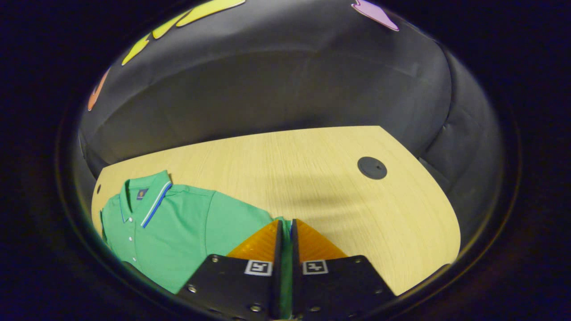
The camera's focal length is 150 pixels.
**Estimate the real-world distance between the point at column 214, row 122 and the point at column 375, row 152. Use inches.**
12.3

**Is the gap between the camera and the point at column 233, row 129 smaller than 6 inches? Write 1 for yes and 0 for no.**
0

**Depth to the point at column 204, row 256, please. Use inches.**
4.4

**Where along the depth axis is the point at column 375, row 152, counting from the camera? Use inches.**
8.7

